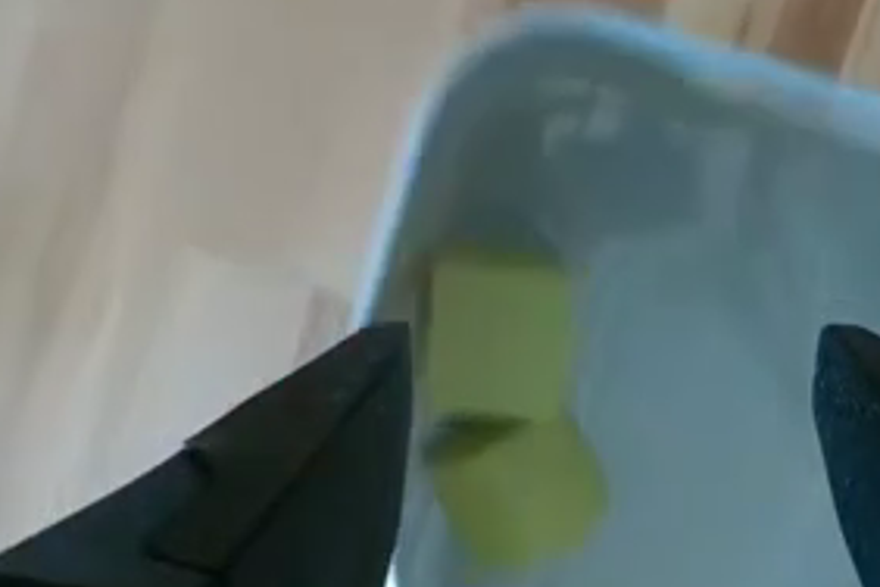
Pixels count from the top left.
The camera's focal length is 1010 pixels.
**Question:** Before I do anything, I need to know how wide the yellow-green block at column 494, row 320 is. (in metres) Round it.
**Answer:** approximately 0.03 m

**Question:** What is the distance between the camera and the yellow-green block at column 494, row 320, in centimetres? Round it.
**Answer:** approximately 21 cm

